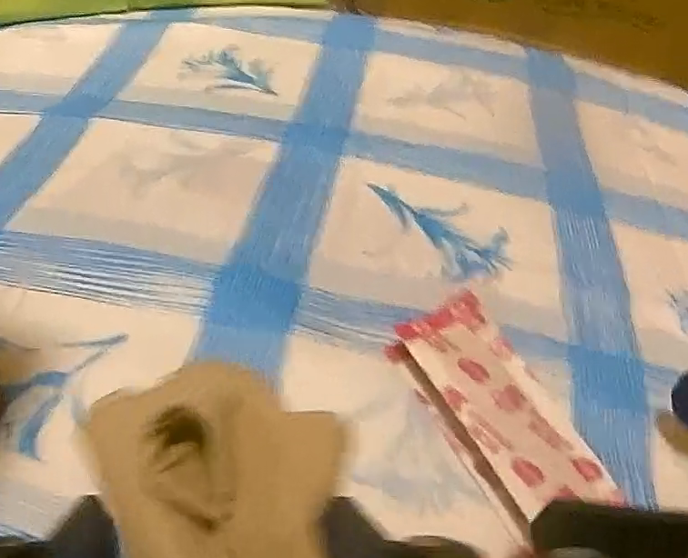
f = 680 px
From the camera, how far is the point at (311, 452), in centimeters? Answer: It's roughly 16 centimeters from the lens.
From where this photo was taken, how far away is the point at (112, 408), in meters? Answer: It's 0.17 meters away.
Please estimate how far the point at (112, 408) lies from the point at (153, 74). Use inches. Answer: That's roughly 9 inches.
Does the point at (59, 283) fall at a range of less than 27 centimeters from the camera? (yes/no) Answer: Yes.
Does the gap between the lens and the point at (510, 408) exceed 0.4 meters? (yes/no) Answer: No.
